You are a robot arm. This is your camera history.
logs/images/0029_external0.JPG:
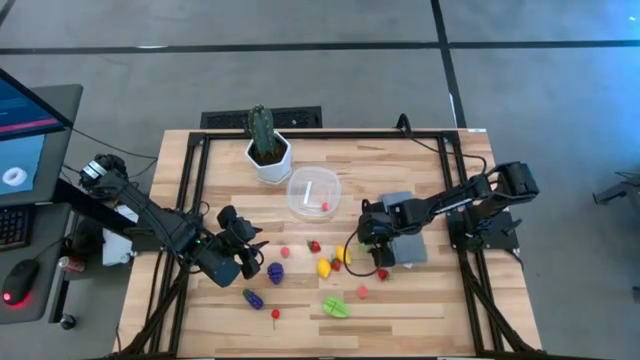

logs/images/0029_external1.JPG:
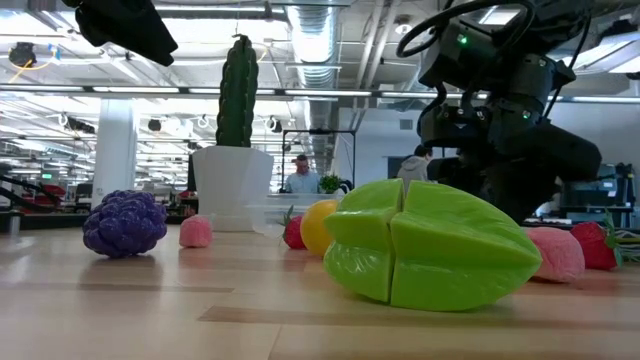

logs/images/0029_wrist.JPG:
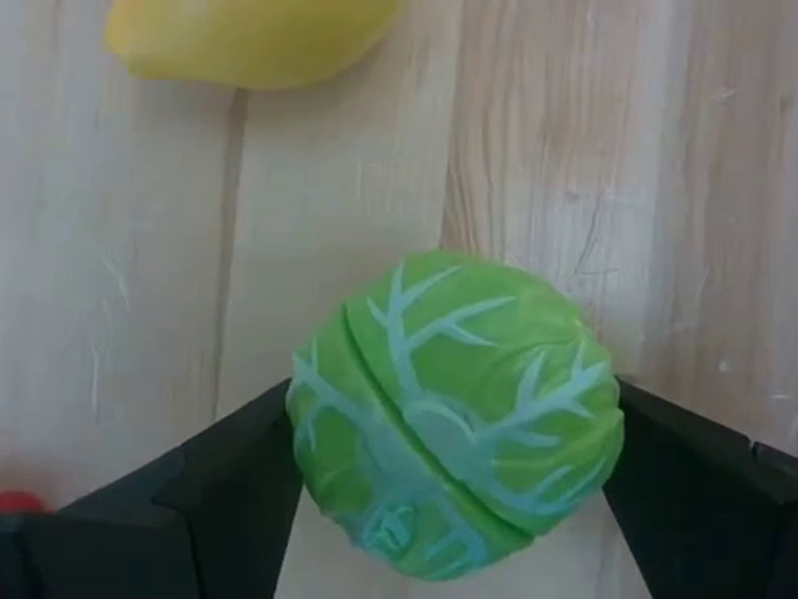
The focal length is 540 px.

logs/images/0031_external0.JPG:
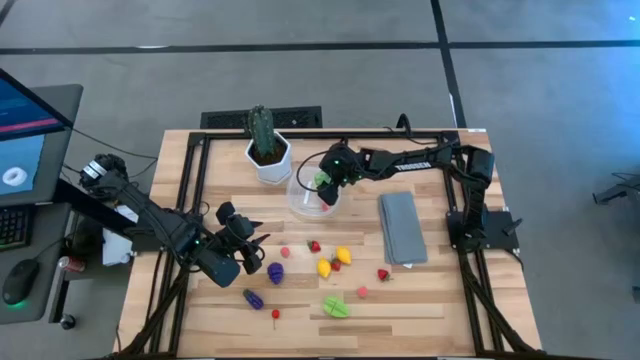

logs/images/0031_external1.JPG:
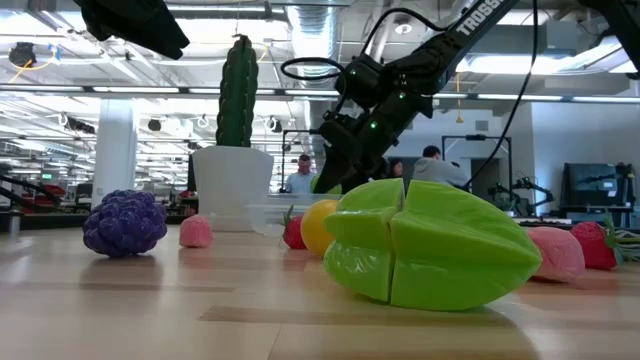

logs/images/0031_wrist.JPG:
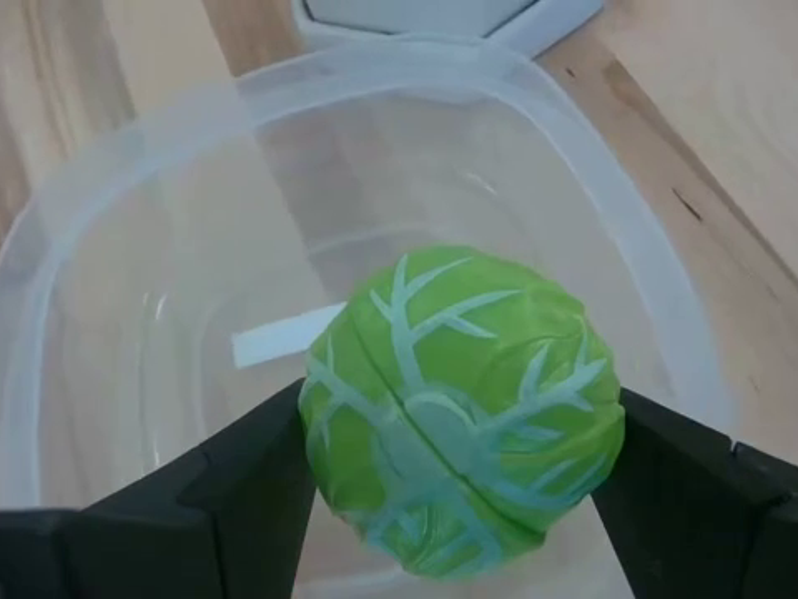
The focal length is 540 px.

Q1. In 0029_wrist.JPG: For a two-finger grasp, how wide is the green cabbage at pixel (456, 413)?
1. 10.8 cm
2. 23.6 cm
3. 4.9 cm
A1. 3

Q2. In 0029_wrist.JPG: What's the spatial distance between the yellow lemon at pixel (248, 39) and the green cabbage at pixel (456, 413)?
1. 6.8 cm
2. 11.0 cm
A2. 1

